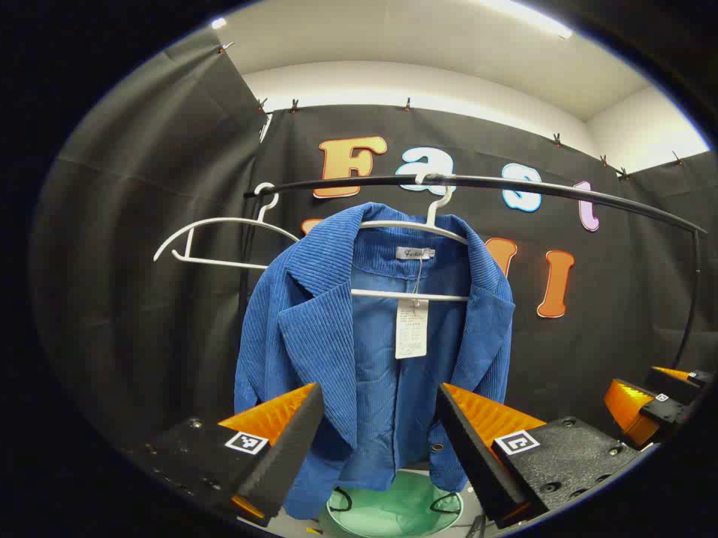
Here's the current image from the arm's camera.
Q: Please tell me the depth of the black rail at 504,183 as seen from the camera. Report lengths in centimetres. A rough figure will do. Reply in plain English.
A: The distance between the lens and the black rail at 504,183 is 25 centimetres.
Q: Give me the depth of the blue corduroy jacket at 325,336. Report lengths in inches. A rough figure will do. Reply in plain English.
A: The depth of the blue corduroy jacket at 325,336 is 8 inches.
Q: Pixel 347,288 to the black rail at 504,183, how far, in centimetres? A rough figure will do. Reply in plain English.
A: The distance from pixel 347,288 to the black rail at 504,183 is 25 centimetres.
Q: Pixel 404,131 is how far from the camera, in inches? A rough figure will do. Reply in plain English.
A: The distance between the lens and pixel 404,131 is 32 inches.
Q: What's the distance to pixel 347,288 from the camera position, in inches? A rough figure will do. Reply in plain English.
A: The distance from the camera to pixel 347,288 is 9 inches.
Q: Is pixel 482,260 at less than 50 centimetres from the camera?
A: Yes.
